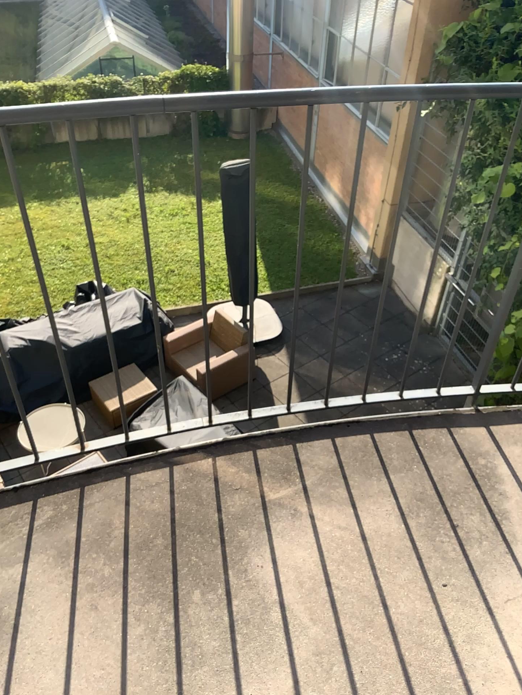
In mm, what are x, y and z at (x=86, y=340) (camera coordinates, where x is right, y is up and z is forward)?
(-451, 19, 1509)

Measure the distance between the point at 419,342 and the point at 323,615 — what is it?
798 mm

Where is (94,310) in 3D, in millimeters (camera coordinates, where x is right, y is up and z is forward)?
(-418, 94, 1467)

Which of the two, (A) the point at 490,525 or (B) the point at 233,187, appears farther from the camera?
(A) the point at 490,525

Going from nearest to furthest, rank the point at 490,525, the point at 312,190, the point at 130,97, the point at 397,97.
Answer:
1. the point at 130,97
2. the point at 397,97
3. the point at 312,190
4. the point at 490,525

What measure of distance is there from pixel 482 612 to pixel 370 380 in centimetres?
69

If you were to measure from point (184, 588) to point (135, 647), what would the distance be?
6.8 inches

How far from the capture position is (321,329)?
5.61 feet

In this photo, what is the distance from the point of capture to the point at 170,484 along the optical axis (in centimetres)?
169

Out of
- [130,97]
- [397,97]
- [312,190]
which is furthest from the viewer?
[312,190]

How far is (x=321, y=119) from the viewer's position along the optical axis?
132 cm

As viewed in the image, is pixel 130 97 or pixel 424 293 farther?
pixel 424 293

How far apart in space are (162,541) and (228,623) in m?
0.28

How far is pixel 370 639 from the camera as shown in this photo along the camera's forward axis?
138 cm

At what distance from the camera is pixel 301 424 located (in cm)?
186

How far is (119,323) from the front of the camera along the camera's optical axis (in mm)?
1503

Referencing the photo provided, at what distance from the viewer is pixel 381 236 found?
149 cm

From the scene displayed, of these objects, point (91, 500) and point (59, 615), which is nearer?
point (59, 615)

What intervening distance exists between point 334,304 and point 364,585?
0.76 m

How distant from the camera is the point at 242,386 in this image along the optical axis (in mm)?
1787

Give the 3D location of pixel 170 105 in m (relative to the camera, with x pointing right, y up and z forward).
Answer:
(-0.18, 0.50, 1.20)

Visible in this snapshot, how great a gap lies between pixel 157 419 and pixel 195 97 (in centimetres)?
95

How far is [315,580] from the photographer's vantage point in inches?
58.2
